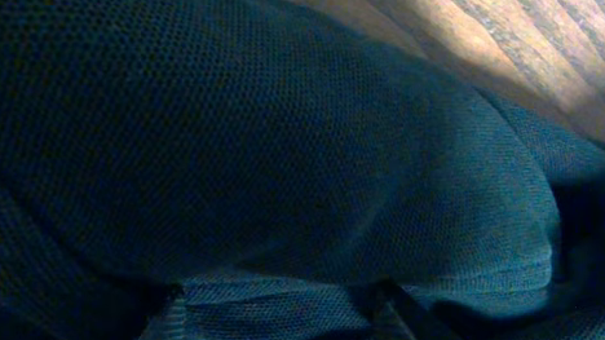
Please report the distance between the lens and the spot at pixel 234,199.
Roughly 7.9 cm.
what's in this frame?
A close-up of dark blue-teal textured fabric with a stitched edge, bunched up on a light surface with wood-like grain.
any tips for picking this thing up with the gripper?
Pinch a raised fold and lift slowly so it doesn't slip or snag.
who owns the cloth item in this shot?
Can't tell from a photo.
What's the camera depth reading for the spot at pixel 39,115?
Roughly 6.2 cm.
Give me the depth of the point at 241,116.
Roughly 7.4 cm.
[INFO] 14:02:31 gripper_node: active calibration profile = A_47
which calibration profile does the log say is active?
A_47
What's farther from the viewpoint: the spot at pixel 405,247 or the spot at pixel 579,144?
The spot at pixel 579,144.
